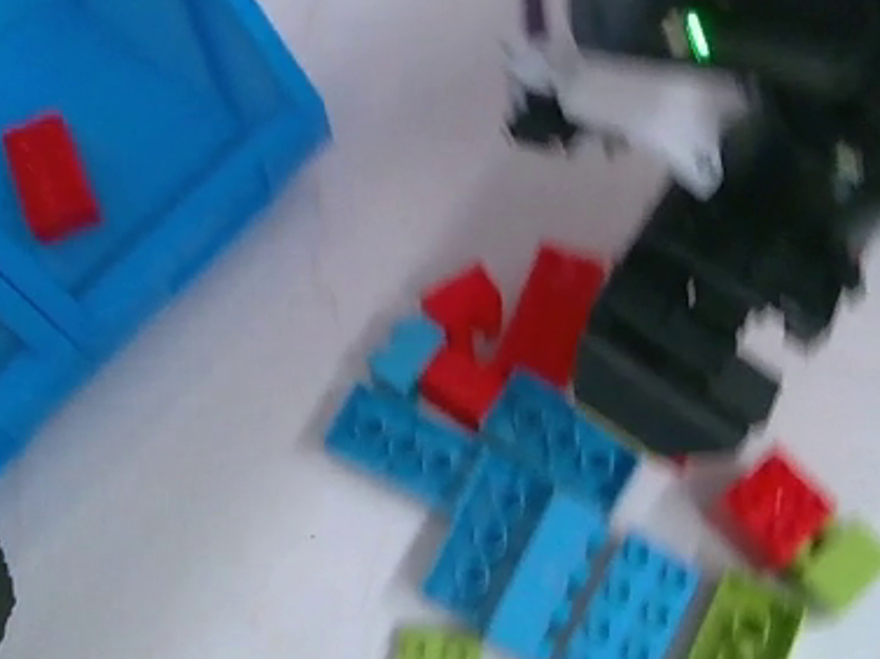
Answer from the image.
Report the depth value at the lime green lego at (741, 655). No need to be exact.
approx. 0.33m
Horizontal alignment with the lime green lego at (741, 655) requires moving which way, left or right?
right
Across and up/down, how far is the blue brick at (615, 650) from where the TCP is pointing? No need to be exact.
0.06m to the right / 0.22m down
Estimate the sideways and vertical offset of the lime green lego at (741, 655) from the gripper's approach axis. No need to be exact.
0.11m to the right / 0.22m down
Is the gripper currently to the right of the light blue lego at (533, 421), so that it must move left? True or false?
false
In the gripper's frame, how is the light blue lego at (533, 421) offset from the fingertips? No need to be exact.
0.04m to the right / 0.17m down / 0.24m forward
